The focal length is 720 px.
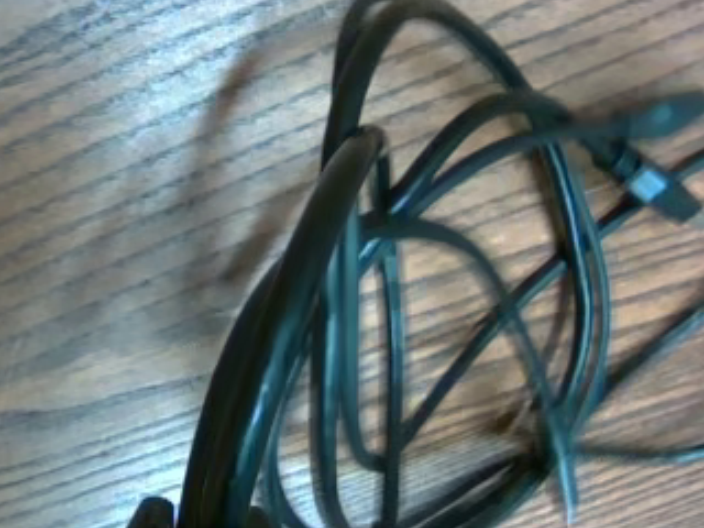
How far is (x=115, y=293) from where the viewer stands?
171 millimetres

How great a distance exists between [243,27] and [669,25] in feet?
0.396

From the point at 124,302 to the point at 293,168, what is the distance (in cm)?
5.4

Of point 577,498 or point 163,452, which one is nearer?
point 163,452

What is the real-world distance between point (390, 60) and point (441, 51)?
0.046 feet

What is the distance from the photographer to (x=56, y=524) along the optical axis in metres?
0.177

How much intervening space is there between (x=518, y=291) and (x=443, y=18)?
0.078 metres

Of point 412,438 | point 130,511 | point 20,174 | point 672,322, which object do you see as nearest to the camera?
point 20,174

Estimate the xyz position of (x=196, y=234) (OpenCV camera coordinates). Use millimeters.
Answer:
(-39, -7, 176)

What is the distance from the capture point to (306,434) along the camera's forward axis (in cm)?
19.6

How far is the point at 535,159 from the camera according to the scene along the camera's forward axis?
0.684 ft

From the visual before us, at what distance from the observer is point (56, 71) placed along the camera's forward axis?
156 millimetres

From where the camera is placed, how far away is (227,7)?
0.168 metres

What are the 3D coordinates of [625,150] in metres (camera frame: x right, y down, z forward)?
(0.075, -0.031, 0.217)

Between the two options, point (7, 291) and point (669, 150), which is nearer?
point (7, 291)

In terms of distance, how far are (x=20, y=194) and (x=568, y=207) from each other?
0.482 ft

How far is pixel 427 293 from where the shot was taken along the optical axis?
0.671ft

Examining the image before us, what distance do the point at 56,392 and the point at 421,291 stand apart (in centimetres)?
10.1

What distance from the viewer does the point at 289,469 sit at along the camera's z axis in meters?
0.197

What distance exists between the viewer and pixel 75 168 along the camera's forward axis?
0.529 feet

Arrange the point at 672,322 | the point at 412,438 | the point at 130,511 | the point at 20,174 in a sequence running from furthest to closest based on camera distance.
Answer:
the point at 672,322, the point at 412,438, the point at 130,511, the point at 20,174

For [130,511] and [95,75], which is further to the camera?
[130,511]

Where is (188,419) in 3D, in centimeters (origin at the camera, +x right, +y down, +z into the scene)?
(-4.4, 4.1, 18.5)
